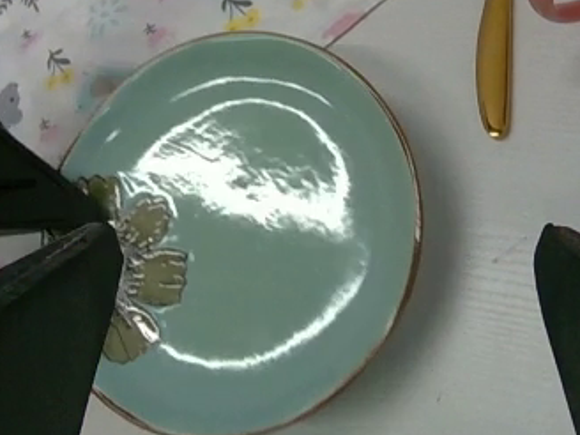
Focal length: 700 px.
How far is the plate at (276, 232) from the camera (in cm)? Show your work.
Physical span ≈ 21.1 cm
Edges: (219, 34), (275, 428)
Span in pixels = √((275 − 219)² + (428 − 34)²) = 398 px
Depth = focal length × physical span / span in pixels = 700 × 21.1 / 398 = 37.1 cm
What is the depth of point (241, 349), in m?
0.34
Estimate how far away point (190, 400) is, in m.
0.34
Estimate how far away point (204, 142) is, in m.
0.39
